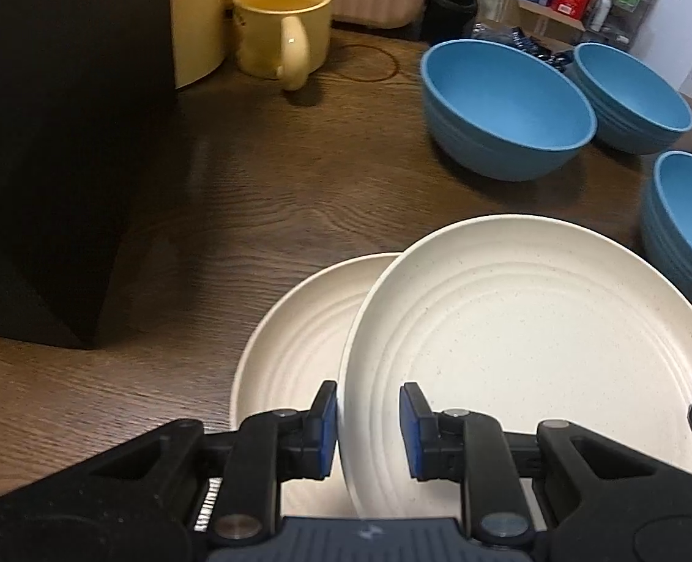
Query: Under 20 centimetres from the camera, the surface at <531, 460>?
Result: yes
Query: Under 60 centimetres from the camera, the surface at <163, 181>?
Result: yes
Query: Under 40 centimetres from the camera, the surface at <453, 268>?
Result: yes
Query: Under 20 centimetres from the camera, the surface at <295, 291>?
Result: no
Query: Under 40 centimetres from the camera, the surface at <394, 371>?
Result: yes
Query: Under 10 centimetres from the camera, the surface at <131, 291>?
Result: no
